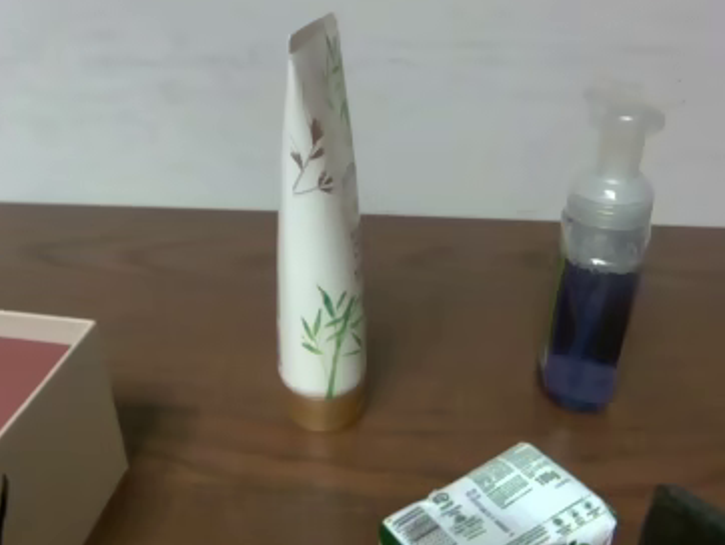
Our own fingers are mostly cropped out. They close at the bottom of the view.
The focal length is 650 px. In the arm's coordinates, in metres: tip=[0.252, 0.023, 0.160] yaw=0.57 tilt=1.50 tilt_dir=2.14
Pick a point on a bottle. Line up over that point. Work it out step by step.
Bottle: at (611, 195)
Spot straight below the gripper: below the image
Error right in the image ≈ 0.144 m
Error up in the image ≈ 0.246 m
Image right, in the arm's axes = (cos(yaw), sin(yaw)) = (cos(0.57), sin(0.57)) = (0.842, 0.540)
Image up, in the arm's axes = (-sin(yaw), cos(yaw)) = (-0.540, 0.842)
Move = error right · image right + error up · image up = 0.144 · (0.842, 0.540) + 0.246 · (-0.540, 0.842) = (-0.012, 0.285) m
Goal = tip + move = (0.252, 0.023) + (-0.012, 0.285) = (0.240, 0.308) m
Length of the move = √((-0.012)² + 0.285²) = 0.285 m
Lined up before the move (within 0.02 m)? 0.285 ≥ 0.02, so no
